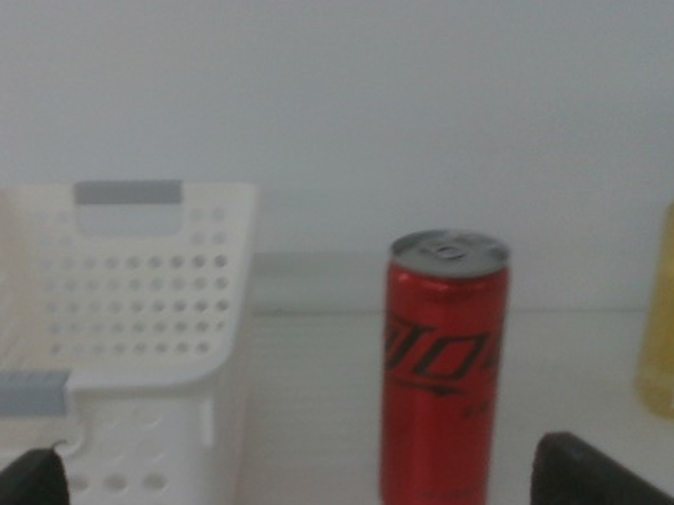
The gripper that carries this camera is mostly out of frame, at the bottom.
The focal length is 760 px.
Query: you're the gripper. is the can near (445,385) less than 50 cm from your fingertips? Format: JSON
Result: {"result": true}
